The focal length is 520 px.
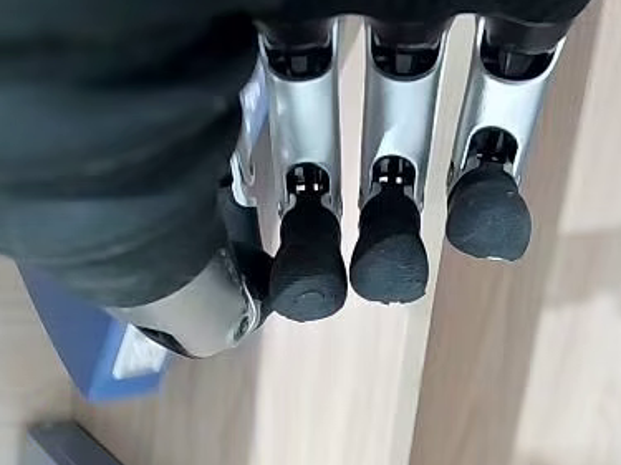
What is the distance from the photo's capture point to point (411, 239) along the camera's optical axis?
116 millimetres

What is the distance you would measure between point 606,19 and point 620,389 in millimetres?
353

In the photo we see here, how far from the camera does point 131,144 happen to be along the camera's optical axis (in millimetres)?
53

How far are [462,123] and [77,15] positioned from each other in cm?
10.0

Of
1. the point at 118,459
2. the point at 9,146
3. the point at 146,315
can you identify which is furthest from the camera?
the point at 118,459

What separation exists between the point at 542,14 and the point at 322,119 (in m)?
0.06

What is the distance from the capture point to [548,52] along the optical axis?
0.378 feet

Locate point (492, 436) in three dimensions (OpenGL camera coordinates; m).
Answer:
(0.204, -0.229, -0.575)

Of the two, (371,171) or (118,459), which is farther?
(118,459)

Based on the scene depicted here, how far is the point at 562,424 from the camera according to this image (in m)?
0.53

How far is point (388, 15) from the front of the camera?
7.5 cm

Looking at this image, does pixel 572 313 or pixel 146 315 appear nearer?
pixel 146 315

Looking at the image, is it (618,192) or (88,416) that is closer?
(88,416)

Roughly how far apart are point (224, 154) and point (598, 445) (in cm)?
57.9

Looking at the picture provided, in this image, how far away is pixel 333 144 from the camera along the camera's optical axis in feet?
0.43

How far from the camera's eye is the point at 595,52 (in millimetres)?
530

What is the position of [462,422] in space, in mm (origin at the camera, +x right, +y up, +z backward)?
(177, -222, -597)

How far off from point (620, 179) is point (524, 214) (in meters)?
0.47

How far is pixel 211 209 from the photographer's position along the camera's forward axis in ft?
0.24

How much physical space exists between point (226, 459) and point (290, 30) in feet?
0.80

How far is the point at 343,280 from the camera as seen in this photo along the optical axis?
10.8cm

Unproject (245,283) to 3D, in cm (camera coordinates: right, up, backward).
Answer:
(-1.3, -1.0, -10.3)

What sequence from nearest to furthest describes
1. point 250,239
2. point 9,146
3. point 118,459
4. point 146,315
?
point 9,146 → point 146,315 → point 250,239 → point 118,459
